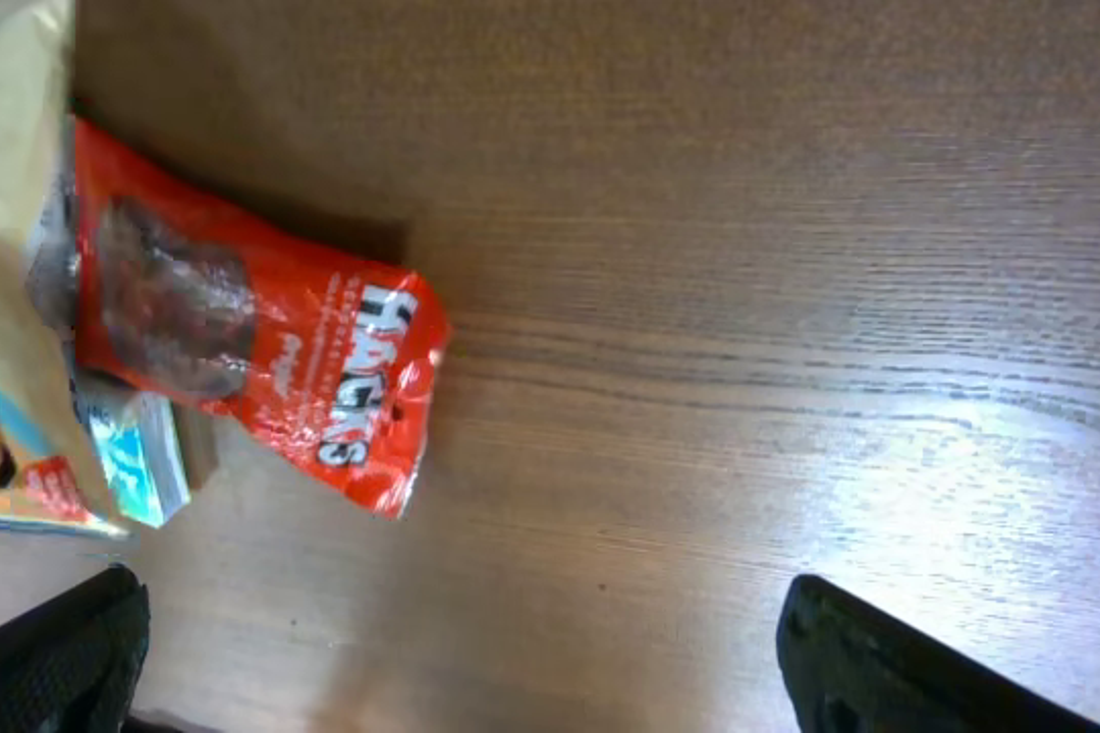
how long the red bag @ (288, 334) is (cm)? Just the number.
14.2
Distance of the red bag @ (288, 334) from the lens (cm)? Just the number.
23.8
